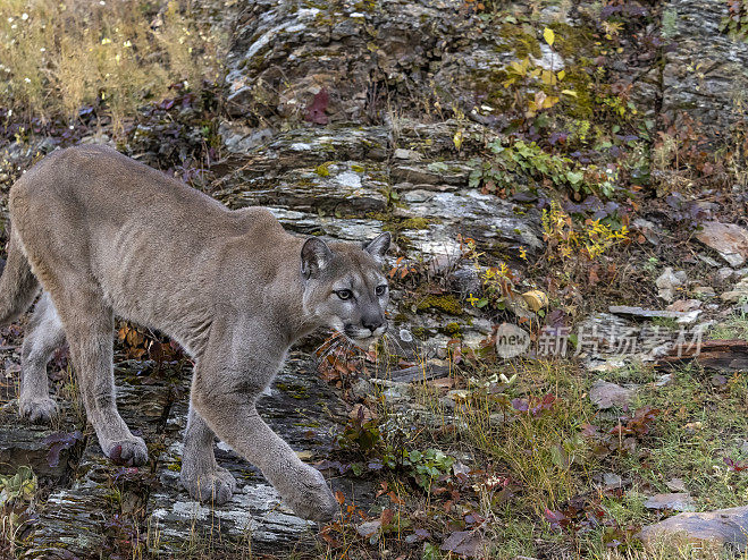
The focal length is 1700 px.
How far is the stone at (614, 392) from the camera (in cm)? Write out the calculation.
Edge pixels: (589, 394), (633, 394)
Actual size ≈ 34.9 cm
Size in the image = 633 - 589 = 44 px
Distance from the camera = focal length * actual size / size in the image = 1700 * 34.9 / 44 = 1348.4 cm
